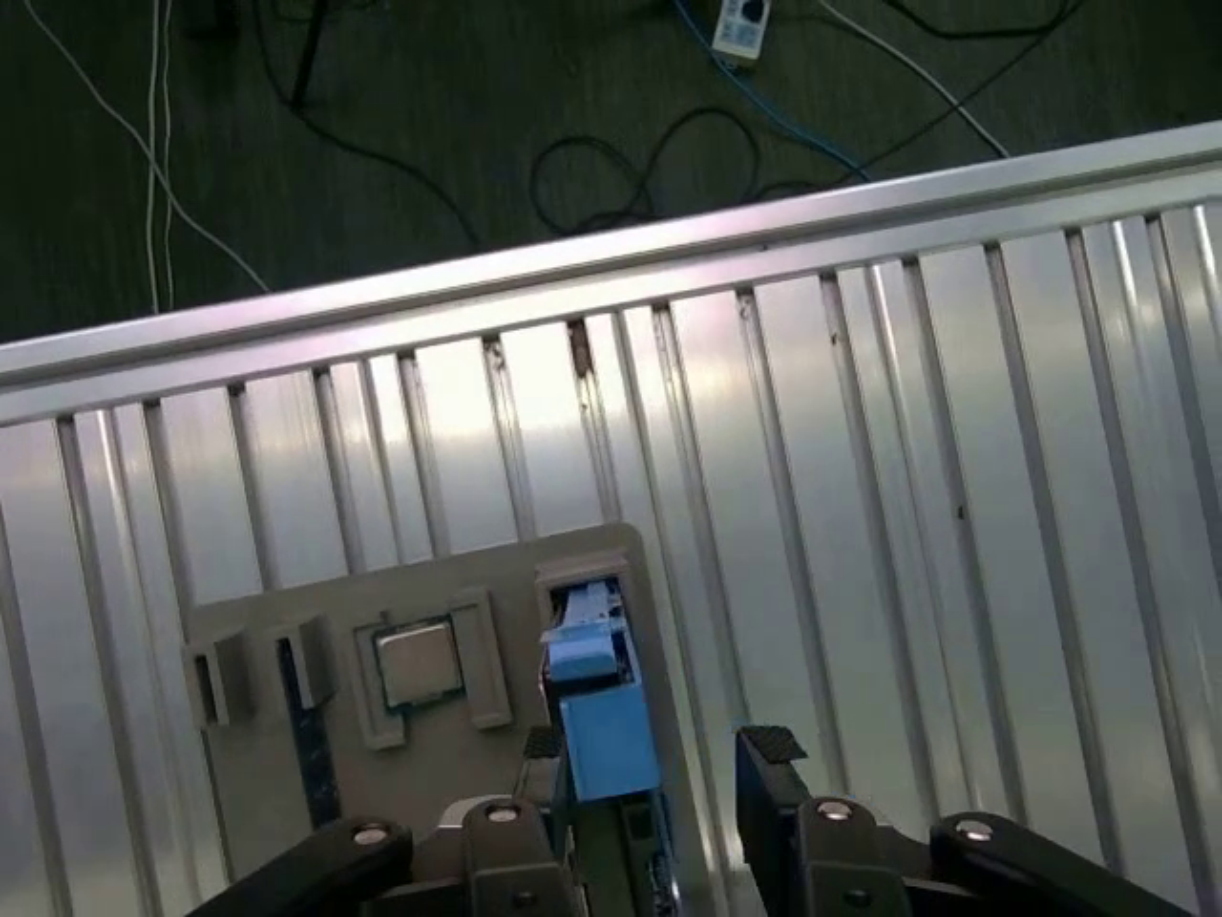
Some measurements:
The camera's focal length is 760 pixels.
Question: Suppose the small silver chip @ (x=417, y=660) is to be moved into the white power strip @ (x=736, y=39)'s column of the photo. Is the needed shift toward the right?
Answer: yes

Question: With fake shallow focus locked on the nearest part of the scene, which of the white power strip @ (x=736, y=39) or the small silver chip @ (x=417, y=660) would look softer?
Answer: the white power strip

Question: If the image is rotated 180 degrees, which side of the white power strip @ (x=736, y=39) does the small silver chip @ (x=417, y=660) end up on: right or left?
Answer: right

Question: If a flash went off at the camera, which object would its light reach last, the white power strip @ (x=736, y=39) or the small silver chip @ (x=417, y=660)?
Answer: the white power strip

